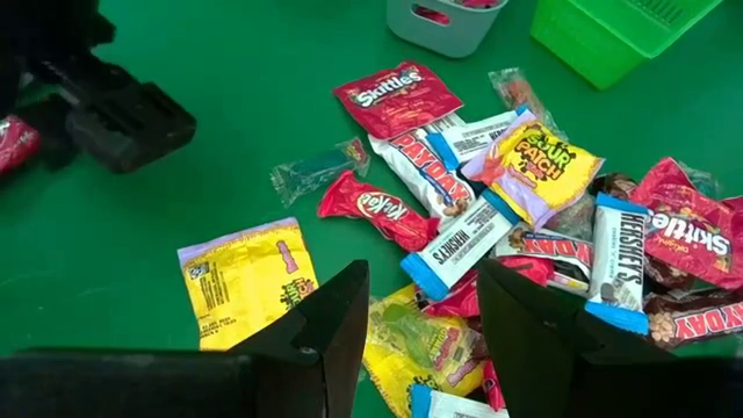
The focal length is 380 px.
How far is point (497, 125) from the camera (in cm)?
29.3
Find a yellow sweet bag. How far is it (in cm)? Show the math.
Location: (535, 168)
Edge pixels: (497, 139), (577, 200)
Size in pixels = sqrt((577 - 497)^2 + (200 - 139)^2) = 101 px
True size ≈ 7.2 cm
Depth = focal length * true size / size in pixels = 380 * 7.2 / 101 = 27.1 cm
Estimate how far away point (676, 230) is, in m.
0.25
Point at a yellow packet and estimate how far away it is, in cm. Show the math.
Location: (249, 272)
Edge pixels: (191, 302), (311, 266)
Size in pixels = sqrt((311 - 191)^2 + (302 - 266)^2) = 125 px
True size ≈ 7.7 cm
Depth = focal length * true size / size in pixels = 380 * 7.7 / 125 = 23.4 cm
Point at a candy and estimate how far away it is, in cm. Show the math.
Location: (354, 199)
Edge pixels: (327, 189), (425, 244)
Size in pixels = sqrt((425 - 327)^2 + (244 - 189)^2) = 112 px
True size ≈ 7.8 cm
Depth = focal length * true size / size in pixels = 380 * 7.8 / 112 = 26.5 cm
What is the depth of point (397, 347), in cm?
22.7
